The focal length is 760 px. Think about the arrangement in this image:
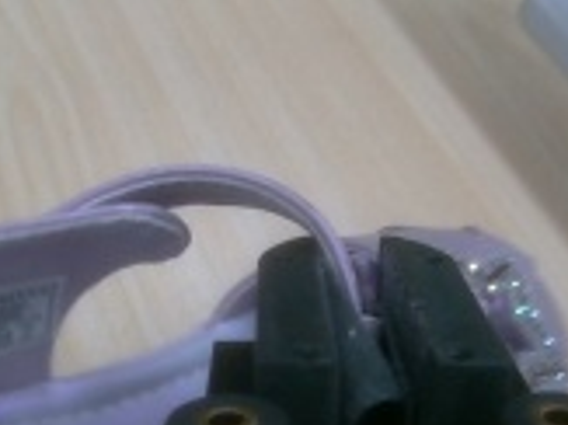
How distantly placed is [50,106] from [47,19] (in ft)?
0.139

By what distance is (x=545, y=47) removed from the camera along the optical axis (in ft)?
0.986

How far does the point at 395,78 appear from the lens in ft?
0.886

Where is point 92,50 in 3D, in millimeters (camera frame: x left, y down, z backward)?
(62, -52, -248)

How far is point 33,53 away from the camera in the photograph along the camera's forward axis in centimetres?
24.0

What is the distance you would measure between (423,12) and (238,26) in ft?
0.256

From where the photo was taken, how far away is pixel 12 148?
0.699ft

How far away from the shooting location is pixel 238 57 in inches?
10.25

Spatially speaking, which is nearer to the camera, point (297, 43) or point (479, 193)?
point (479, 193)

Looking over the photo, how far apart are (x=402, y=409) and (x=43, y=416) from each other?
3.87 inches

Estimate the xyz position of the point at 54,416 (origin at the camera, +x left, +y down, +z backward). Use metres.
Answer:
(0.049, 0.043, -0.158)

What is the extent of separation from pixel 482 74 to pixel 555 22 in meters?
0.043

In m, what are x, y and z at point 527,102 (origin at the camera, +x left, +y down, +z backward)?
(-0.088, -0.040, -0.277)

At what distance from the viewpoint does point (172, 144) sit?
22.7 centimetres

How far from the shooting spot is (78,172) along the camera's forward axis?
0.212 metres

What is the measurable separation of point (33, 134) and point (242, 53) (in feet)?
0.259

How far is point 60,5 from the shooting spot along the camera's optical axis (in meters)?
0.259

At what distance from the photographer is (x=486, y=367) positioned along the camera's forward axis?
0.076 m

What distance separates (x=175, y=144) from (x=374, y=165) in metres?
0.062
